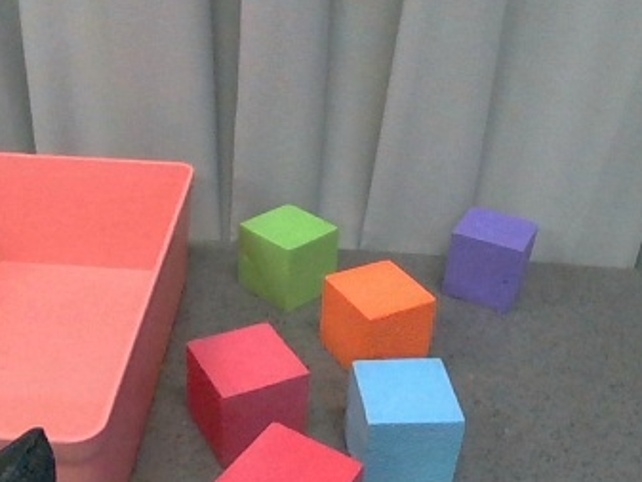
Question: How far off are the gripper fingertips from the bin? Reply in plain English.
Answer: 37.5 centimetres in a straight line.

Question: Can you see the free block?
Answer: yep

